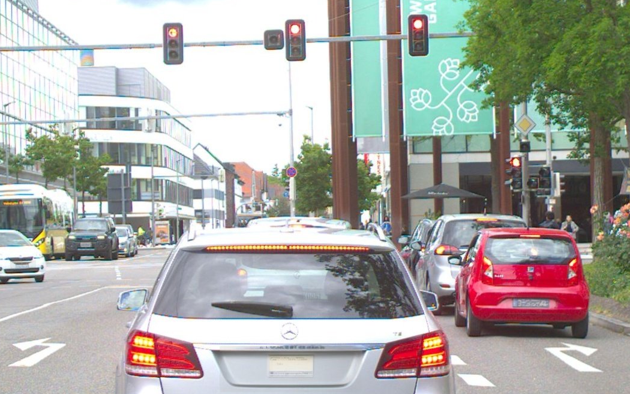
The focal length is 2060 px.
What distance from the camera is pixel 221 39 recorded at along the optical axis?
51.7 metres

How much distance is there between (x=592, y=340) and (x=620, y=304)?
646 centimetres

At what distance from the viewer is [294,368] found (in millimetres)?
10198

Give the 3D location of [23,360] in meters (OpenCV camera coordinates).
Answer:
(-3.13, 1.74, 22.07)

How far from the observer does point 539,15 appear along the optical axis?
132 ft

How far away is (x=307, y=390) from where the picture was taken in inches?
402

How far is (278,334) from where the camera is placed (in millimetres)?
10210

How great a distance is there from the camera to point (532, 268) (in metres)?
27.1

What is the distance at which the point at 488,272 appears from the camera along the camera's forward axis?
89.9 feet

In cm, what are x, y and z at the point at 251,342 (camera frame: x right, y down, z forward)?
(-32, 72, 1021)

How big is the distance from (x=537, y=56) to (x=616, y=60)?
272cm

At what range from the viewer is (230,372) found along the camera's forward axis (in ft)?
33.2

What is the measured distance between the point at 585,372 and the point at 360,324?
11193mm

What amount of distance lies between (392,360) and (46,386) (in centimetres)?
910

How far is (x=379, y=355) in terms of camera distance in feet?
33.4

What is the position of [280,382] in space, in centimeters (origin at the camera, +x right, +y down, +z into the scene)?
(-17, 92, 1016)
